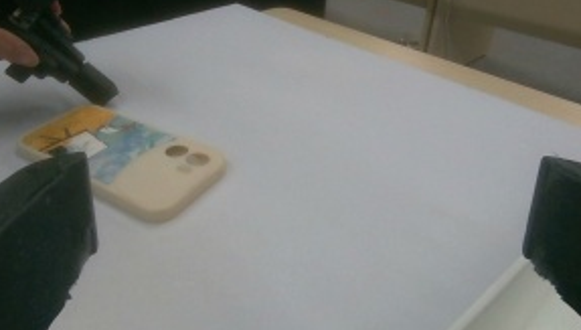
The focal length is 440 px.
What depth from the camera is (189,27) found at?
0.590m

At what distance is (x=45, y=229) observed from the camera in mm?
70

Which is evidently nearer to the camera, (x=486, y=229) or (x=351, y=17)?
(x=486, y=229)

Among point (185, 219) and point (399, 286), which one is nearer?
point (399, 286)

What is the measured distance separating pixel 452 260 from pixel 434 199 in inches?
2.20

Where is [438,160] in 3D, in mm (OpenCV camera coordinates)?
(117, -4, 358)

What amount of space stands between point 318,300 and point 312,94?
0.249m

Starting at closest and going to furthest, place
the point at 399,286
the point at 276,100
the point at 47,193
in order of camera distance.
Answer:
the point at 47,193 < the point at 399,286 < the point at 276,100

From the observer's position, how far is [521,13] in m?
1.555

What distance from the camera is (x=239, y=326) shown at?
0.231 meters

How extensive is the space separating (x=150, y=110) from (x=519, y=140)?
0.330 meters

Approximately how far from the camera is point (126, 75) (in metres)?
0.465

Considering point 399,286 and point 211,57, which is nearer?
point 399,286

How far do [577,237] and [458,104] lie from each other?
0.381 m

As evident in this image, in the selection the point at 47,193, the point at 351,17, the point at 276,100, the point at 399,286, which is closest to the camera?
the point at 47,193

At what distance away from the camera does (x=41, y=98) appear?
41.9 centimetres

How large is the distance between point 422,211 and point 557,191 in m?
0.228

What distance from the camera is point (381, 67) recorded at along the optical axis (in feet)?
1.652

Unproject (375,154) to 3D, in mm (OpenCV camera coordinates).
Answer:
(68, -9, 362)

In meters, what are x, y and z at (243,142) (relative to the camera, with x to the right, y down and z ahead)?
(-0.040, -0.019, 0.371)

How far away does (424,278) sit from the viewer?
26.2 centimetres

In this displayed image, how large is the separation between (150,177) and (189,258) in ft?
0.291

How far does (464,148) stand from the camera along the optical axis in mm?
373
